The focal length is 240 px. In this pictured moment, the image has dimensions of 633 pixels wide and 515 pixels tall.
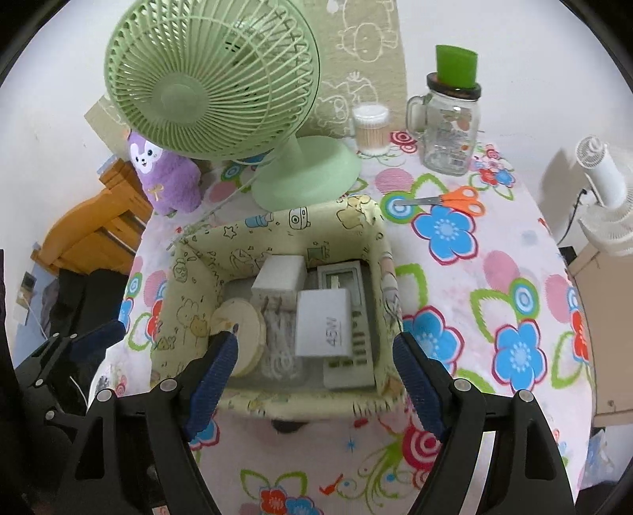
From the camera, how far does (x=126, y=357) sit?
0.288 meters

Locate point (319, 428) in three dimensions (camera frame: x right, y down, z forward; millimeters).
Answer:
(4, 150, 197)

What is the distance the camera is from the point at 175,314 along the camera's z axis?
0.194 metres

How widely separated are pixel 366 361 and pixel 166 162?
0.402m

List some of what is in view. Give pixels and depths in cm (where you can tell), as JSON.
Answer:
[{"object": "cotton-swab tub", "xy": [370, 126], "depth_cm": 29.9}, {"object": "yellow patterned fabric box", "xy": [277, 400], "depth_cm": 13.6}, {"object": "green lid", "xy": [457, 67]}]

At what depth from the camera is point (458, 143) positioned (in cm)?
24.0

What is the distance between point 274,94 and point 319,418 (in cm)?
22.2

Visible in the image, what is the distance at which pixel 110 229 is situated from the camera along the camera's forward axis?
505 millimetres

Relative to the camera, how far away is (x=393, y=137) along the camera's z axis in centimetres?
36.2

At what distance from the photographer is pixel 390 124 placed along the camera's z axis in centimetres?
36.1

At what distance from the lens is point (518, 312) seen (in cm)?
19.2

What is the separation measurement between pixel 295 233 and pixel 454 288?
0.567ft

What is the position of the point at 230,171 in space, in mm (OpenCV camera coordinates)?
(-163, -191, 423)

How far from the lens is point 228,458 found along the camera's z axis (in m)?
0.195

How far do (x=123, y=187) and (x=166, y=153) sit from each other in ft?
0.609

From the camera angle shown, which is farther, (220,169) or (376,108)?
(220,169)

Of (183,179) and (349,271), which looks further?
(183,179)

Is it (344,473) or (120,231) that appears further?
(120,231)
